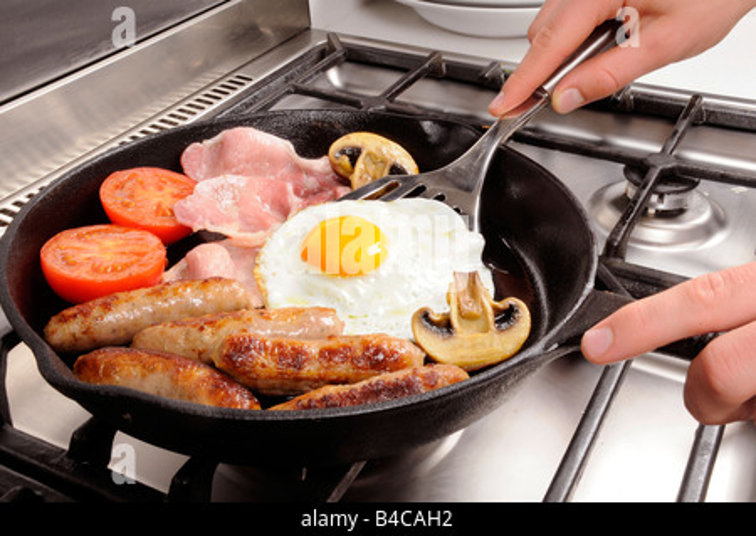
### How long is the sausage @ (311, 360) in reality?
Around 3.6 inches.

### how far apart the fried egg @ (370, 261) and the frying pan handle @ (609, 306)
Around 5.3 inches.

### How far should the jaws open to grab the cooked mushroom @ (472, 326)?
Around 2.1 inches.

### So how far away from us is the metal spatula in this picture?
Around 24.1 inches.

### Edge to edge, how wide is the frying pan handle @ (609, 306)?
Around 1.2 inches.

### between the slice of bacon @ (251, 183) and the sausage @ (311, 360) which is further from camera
The slice of bacon.

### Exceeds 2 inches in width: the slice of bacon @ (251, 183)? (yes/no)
Yes.

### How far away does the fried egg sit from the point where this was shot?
Around 22.6 inches.

